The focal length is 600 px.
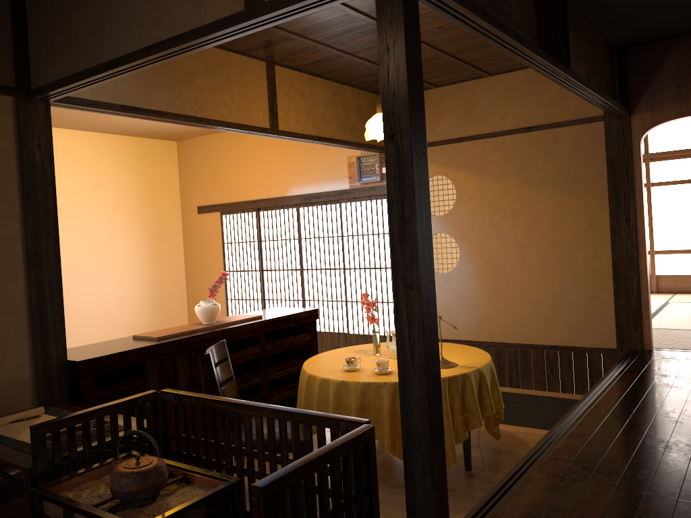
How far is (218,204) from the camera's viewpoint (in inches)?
317

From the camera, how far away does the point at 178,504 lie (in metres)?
2.05

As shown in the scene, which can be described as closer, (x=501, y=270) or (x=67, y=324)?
(x=501, y=270)

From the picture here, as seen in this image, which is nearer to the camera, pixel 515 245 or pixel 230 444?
pixel 230 444

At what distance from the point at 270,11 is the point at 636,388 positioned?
3379 millimetres

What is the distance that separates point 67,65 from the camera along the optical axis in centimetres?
309

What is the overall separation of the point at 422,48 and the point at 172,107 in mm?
2052

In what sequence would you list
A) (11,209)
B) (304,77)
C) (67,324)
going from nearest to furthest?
(11,209)
(304,77)
(67,324)

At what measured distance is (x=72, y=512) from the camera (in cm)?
204

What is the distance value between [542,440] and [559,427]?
0.80 feet

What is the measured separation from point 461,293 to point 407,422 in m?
4.20

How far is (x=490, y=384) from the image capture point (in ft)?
12.8

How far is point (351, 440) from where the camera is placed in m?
1.90

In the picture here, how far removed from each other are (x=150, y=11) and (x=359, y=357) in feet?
8.79

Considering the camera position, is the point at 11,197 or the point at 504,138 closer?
the point at 11,197

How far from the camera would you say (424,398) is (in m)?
1.96

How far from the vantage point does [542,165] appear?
219 inches

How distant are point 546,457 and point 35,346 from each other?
2.73m

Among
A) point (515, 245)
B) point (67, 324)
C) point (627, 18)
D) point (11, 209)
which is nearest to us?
point (11, 209)

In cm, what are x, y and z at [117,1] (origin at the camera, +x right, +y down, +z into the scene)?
(-107, -114, 282)

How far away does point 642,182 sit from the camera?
508cm

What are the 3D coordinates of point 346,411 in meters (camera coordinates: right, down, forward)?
(0.01, 1.04, 3.66)

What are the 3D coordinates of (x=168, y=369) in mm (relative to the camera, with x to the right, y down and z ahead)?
(-1144, 824, 3864)
